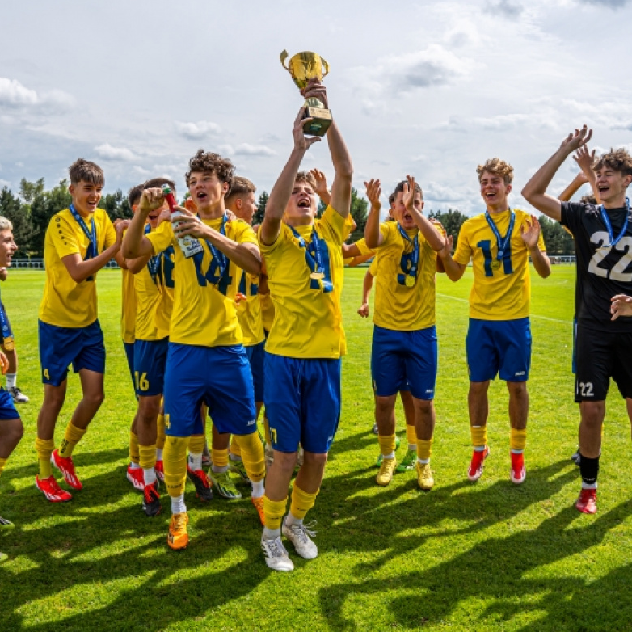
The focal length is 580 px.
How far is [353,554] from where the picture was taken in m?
4.14

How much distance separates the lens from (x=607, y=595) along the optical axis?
3584mm

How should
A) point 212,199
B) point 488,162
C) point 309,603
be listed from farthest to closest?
point 488,162
point 212,199
point 309,603

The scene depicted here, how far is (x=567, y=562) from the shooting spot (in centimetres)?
397

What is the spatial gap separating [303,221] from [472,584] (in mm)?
2653

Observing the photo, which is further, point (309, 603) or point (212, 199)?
point (212, 199)

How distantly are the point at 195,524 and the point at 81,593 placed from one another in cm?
111

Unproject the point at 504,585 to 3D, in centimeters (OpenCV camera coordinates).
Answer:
(121, 173, 371)

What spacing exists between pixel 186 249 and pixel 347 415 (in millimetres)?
4149

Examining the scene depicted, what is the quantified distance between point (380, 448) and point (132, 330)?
2758 millimetres

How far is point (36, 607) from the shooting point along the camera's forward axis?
351 cm

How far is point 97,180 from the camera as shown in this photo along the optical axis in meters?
5.16

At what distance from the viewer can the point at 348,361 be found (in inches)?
433

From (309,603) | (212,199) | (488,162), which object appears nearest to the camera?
(309,603)

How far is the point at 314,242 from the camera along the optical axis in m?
4.01

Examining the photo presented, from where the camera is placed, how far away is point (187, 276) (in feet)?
13.9

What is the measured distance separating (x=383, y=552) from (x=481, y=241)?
10.0ft

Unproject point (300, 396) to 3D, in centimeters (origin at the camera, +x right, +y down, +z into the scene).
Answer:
(-11, 56, 400)

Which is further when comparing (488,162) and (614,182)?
(488,162)

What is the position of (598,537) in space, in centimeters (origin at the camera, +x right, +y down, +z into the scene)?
(211, 165, 433)

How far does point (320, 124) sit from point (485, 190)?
252 centimetres

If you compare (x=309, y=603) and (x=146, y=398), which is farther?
(x=146, y=398)

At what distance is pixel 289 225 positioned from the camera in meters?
4.06
